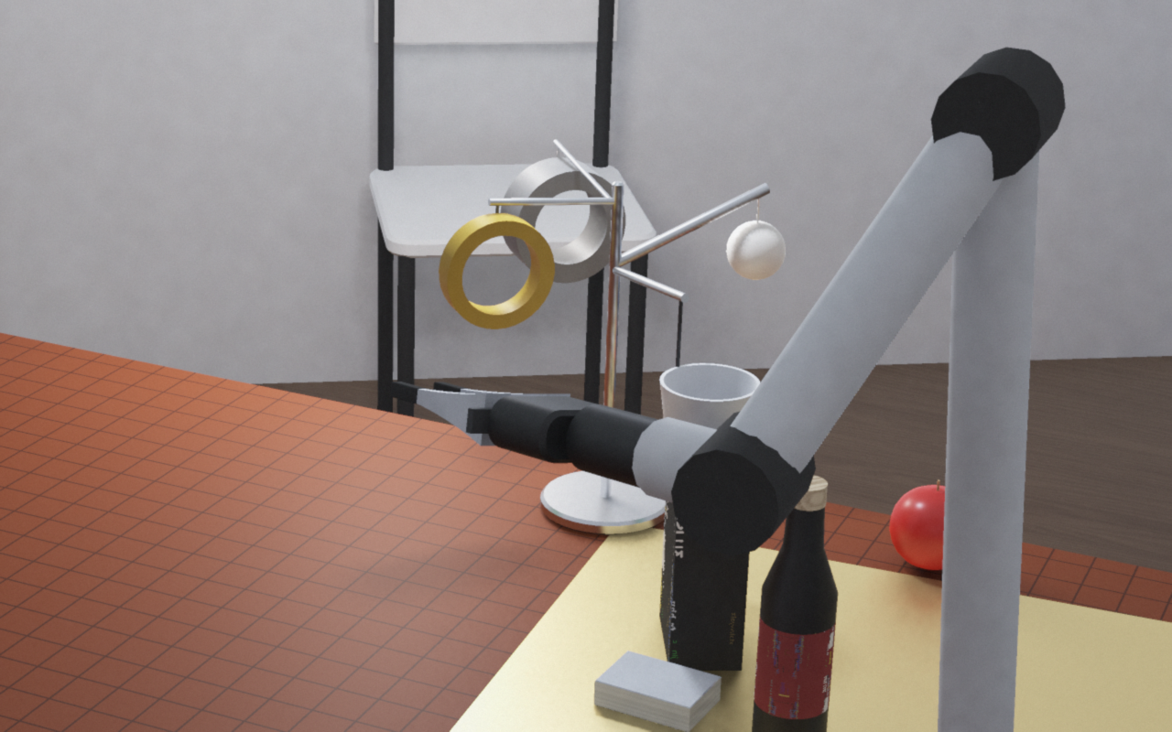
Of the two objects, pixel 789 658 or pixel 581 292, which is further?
pixel 581 292

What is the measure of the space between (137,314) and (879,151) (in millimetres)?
1409

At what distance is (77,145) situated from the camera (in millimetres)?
4084

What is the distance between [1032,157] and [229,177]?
2.98 meters

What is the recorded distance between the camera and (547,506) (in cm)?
223.8

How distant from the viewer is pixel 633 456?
1.36 meters

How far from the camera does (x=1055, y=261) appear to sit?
176.70 inches

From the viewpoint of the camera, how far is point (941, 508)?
6.983 feet

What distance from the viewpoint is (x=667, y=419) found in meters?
1.36

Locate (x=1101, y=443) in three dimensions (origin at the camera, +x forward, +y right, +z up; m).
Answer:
(4.181, 0.933, -0.140)

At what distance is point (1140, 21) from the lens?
4334mm

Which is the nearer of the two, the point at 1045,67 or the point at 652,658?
the point at 1045,67

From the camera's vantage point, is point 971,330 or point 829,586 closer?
point 971,330

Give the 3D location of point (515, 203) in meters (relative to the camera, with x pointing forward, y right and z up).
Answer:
(2.110, -0.064, 0.148)

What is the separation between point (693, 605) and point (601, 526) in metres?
0.27

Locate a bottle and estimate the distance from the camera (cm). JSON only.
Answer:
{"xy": [797, 626], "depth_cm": 179.1}

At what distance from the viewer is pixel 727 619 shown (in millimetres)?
1953

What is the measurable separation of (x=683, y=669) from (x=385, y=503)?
17.85 inches
